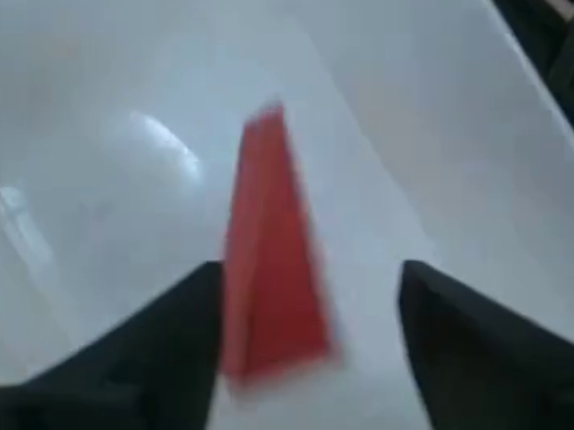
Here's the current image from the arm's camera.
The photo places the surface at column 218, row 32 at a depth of 19.1 cm.
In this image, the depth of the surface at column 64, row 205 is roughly 17.4 cm.
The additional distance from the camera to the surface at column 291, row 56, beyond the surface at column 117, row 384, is 13.8 cm.
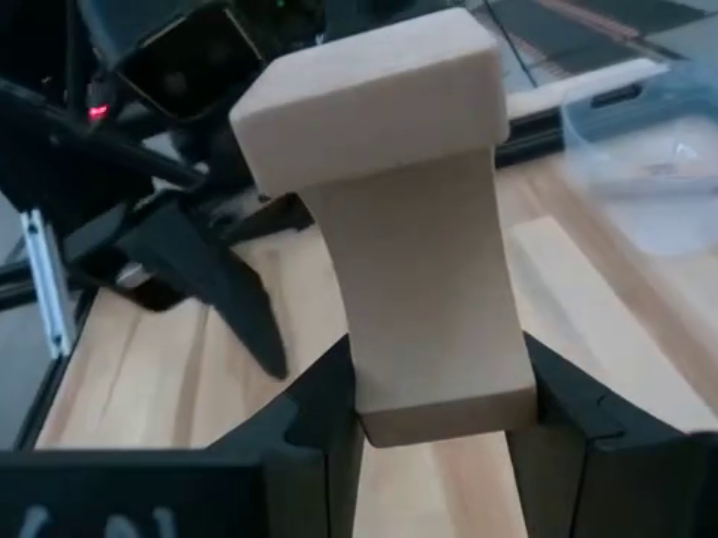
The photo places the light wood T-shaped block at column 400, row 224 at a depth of 8.5 cm.
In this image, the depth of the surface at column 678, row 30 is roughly 292.0 cm.
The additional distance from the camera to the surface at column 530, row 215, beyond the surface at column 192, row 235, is 29.2 cm.
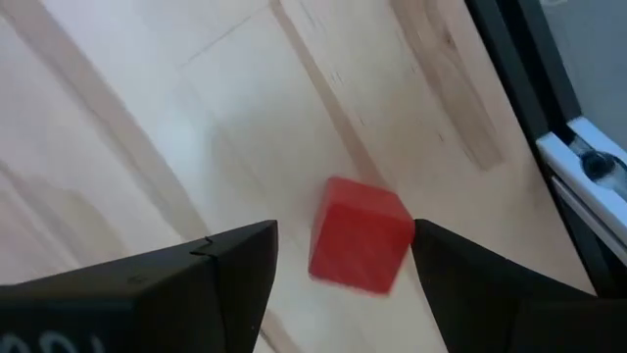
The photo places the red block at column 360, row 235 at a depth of 9.8 cm.
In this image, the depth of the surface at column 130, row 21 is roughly 10.2 cm.
